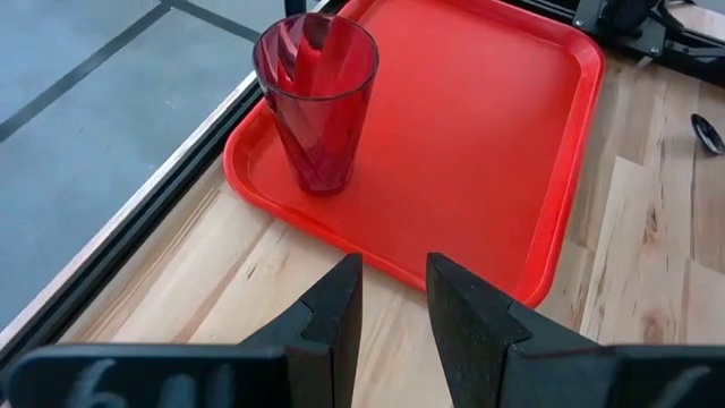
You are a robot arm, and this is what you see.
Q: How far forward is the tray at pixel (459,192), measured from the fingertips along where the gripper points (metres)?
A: 0.29m
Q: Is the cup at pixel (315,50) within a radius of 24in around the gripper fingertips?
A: yes
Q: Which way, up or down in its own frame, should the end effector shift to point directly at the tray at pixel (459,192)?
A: down
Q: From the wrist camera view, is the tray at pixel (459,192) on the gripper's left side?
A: no
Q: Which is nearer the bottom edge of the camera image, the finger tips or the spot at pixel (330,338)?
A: the spot at pixel (330,338)
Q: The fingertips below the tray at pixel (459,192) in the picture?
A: yes
